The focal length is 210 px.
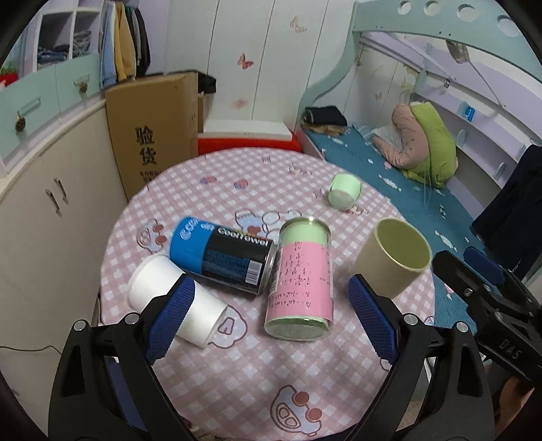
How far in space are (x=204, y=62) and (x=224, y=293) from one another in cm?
162.5

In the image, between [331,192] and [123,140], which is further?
[123,140]

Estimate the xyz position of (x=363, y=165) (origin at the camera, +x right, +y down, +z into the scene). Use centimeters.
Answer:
(58.4, -33.5, 120.8)

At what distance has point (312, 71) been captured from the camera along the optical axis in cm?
135.1

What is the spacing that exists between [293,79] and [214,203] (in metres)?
1.528

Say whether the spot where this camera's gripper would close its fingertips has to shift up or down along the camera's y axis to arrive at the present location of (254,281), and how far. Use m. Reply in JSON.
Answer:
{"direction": "down", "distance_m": 0.029}

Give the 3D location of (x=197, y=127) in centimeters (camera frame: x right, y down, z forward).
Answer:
(-46.4, -56.5, 115.5)

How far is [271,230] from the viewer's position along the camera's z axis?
323 mm

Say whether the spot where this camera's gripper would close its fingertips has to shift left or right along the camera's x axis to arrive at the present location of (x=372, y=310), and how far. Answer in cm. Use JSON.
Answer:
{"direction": "right", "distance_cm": 4.8}

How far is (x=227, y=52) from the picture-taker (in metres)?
1.152

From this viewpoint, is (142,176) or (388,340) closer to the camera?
(388,340)

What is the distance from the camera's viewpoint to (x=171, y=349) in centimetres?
17.2

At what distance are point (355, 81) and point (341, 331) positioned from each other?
1905mm

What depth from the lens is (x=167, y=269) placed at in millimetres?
178

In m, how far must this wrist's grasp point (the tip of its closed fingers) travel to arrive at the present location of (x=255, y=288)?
0.088

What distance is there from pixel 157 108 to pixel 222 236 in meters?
0.900

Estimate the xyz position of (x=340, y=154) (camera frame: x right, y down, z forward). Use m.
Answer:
(0.447, -0.413, 1.254)

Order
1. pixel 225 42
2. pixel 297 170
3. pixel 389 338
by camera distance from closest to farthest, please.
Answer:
pixel 389 338, pixel 297 170, pixel 225 42

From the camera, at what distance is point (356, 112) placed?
1.641 m

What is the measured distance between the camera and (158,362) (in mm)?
157

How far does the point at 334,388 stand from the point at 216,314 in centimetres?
15.5

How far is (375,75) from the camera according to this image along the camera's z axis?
4.484ft

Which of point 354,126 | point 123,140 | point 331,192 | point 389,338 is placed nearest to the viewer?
point 389,338

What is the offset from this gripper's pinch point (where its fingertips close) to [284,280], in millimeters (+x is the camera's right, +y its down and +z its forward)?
(13, 25, 66)

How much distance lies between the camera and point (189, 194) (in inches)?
13.98

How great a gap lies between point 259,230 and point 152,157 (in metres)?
0.932

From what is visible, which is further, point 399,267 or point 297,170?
point 297,170
